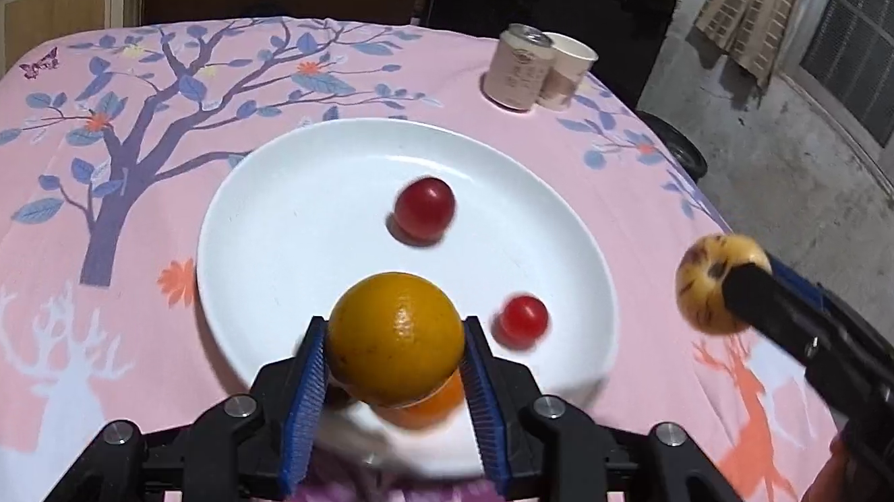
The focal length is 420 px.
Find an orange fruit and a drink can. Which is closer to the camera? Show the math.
Orange fruit: pixel (393, 343), depth ≈ 9.5 cm
Drink can: pixel (524, 54), depth ≈ 40.4 cm
Comparison: 9.5 < 40.4
Closer to the camera: orange fruit
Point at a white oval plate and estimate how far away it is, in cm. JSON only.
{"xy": [292, 228], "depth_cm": 25.8}
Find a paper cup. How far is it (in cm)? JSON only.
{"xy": [573, 61], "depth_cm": 42.6}
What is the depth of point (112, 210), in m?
0.242
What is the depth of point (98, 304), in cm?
19.6
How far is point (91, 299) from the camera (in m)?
0.196
